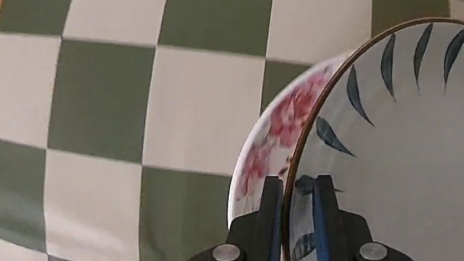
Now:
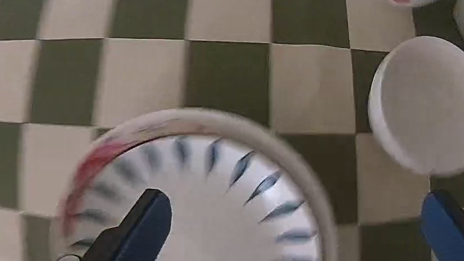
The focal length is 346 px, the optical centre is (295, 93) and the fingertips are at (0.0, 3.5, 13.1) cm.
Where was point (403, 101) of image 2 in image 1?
out of view
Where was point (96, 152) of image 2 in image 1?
[296, 90]
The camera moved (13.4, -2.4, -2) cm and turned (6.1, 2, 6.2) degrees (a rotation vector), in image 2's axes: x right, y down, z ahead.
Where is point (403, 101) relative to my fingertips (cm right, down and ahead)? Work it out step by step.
In image 1: out of view, so can't triangulate
Depth ≈ 28.0 cm
Right of the camera ≈ 9.1 cm
Down from the camera ≈ 0.7 cm
Offset = (right, down, depth) − fingertips = (9.1, 0.7, 28.0) − (0.0, 3.5, 13.1) = (9.1, -2.8, 14.9) cm
Would closing now pinch that exact spot? no
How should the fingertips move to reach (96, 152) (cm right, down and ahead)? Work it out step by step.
In image 1: (296, 90)
Lens distortion: too large to triangulate
Depth ≈ 20.5 cm
Right of the camera ≈ -13.6 cm
Down from the camera ≈ 4.1 cm
Offset = (right, down, depth) − fingertips = (-13.6, 4.1, 20.5) − (0.0, 3.5, 13.1) = (-13.6, 0.6, 7.4) cm
Would closing now pinch that exact spot? no
